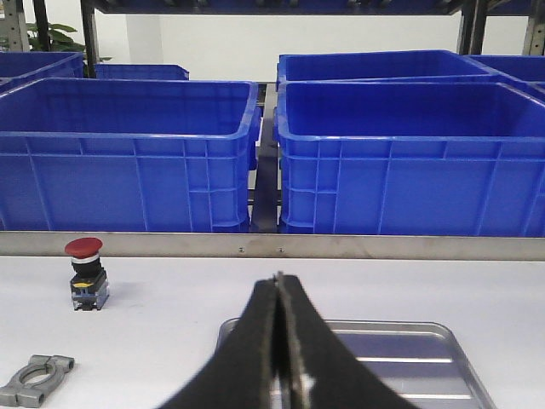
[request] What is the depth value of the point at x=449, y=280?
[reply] 0.535 m.
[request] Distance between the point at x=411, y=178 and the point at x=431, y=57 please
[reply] 0.621 m.
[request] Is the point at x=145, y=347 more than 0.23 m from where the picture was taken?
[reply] Yes.
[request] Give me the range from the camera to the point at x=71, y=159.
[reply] 0.553 m.
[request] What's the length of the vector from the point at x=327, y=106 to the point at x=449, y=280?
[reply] 0.404 m.
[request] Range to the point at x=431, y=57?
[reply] 1.037 m.
